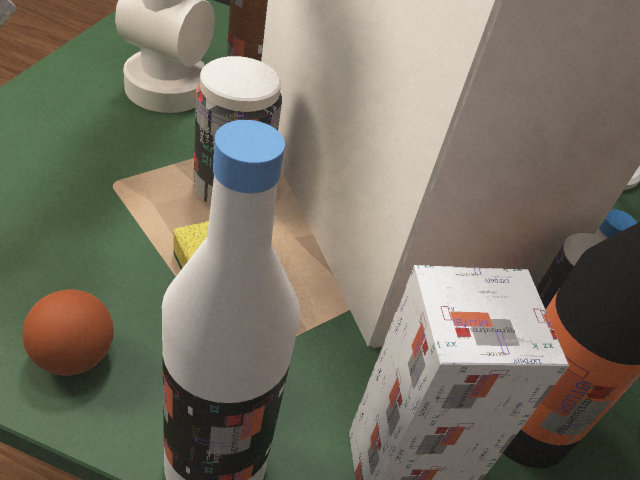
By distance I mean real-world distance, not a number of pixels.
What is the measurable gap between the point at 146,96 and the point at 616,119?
52.0 cm

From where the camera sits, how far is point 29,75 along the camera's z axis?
0.791 meters

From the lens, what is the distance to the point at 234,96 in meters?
0.583

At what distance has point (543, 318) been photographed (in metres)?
0.368

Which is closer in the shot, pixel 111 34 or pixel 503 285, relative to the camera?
pixel 503 285

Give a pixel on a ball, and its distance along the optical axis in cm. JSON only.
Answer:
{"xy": [68, 332], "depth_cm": 47.6}

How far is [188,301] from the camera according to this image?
1.070ft

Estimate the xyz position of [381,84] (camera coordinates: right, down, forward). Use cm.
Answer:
(4.7, -11.8, 49.1)

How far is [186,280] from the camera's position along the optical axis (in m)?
0.329

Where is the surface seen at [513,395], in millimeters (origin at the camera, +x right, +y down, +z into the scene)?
(109, 88, 364)

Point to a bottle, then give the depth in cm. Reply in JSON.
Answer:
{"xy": [229, 321], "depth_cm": 32.1}

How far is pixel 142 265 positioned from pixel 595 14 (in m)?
0.431

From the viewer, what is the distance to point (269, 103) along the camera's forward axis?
60.1 centimetres

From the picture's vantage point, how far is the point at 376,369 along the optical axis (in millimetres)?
451

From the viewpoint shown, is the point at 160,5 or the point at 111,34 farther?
the point at 111,34

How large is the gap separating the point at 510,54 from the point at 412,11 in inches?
3.30

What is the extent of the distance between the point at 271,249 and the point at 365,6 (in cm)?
26.0

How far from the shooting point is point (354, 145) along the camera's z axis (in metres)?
0.551

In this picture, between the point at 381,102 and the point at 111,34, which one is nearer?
the point at 381,102
